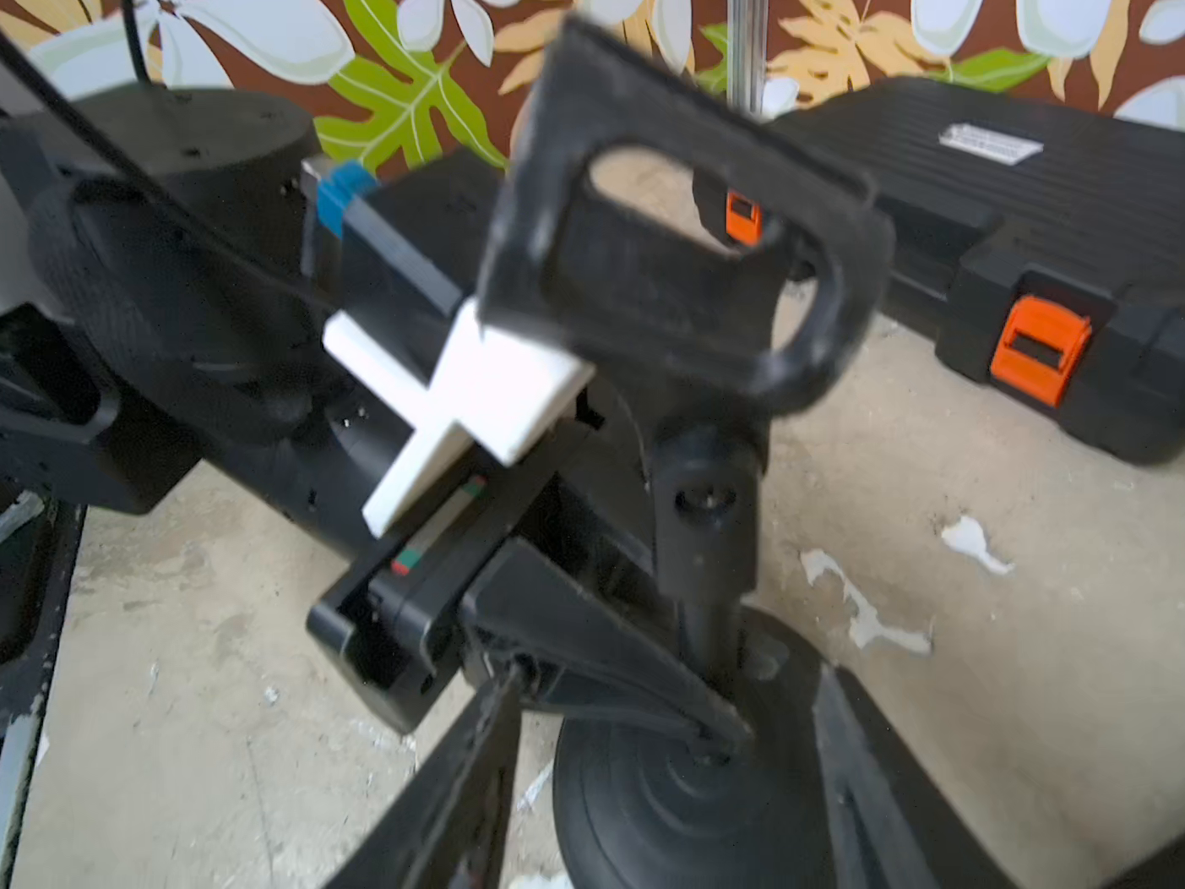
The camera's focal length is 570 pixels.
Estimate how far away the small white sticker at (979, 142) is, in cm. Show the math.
Real span ~ 6.4 cm
Endpoints: (943, 133), (1031, 155)
Span in pixels = sqrt((1031 - 943)**2 + (155 - 133)**2) = 91 px
Depth = focal length * real span / span in pixels = 570 * 6.4 / 91 = 40.1 cm
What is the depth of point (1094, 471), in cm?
29.3
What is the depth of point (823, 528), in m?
0.28
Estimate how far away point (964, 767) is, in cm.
20.3
